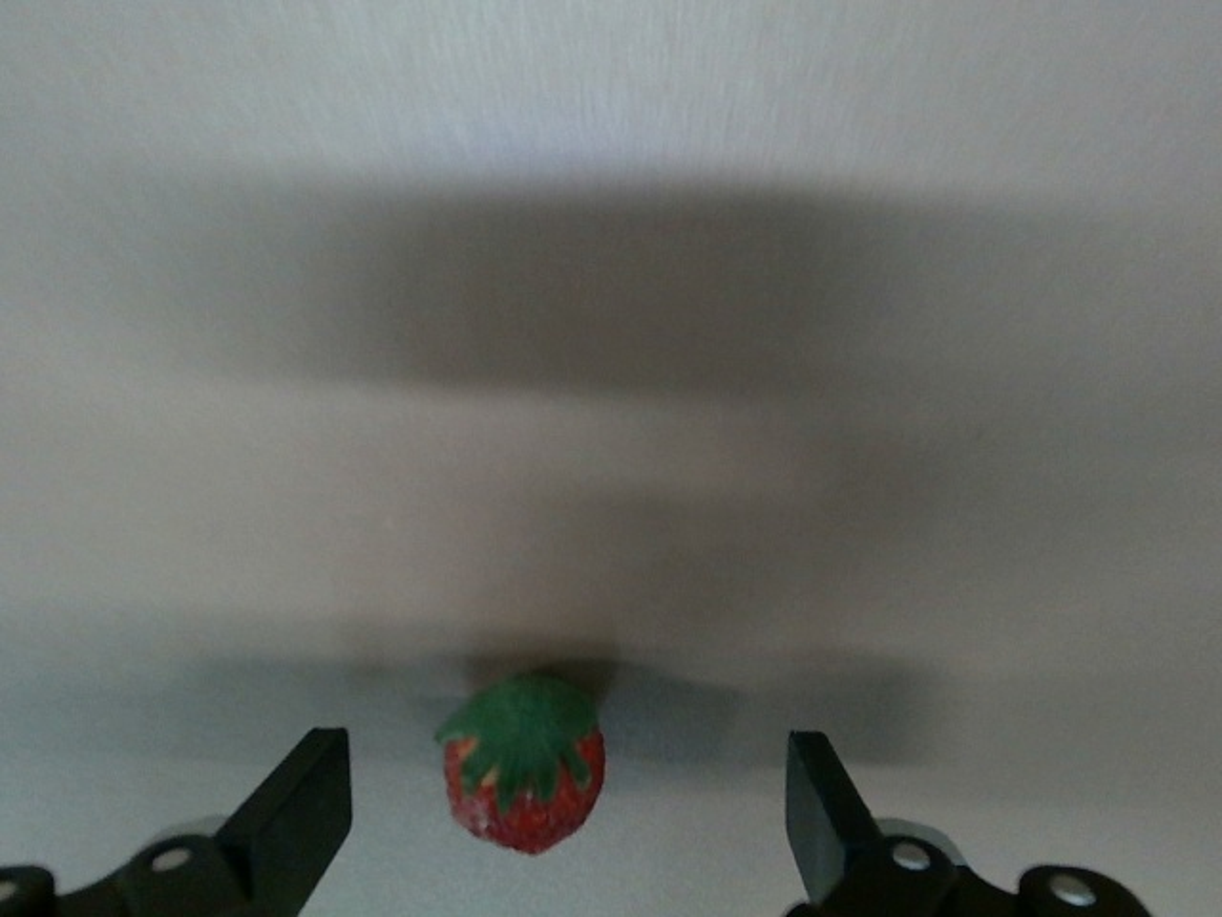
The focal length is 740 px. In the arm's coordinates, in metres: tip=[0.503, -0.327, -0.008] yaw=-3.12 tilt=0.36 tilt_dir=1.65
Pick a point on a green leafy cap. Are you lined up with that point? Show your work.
Green leafy cap: at (522, 780)
Going straight down, the gripper lands at: (570, 746)
Error right in the image: about -0.008 m
Error up in the image: about 0.016 m (measured parallel to the ground, though from here the point appears below the landing spot)
Image right, in the arm's axes = (cos(yaw), sin(yaw)) = (cos(-3.12), sin(-3.12)) = (-1.000, -0.022)
Image up, in the arm's axes = (-sin(yaw), cos(yaw)) = (0.022, -1.000)
Move = error right * image right + error up * image up = -0.008 * (-1.000, -0.022) + 0.016 * (0.022, -1.000) = (0.008, -0.016) m
New position = tip + move = (0.503, -0.327) + (0.008, -0.016) = (0.511, -0.343) m
Distance to move = sqrt(0.008^2 + (-0.016)^2) = 0.018 m
Lined up (within 0.02 m)? 0.018 < 0.02, so yes
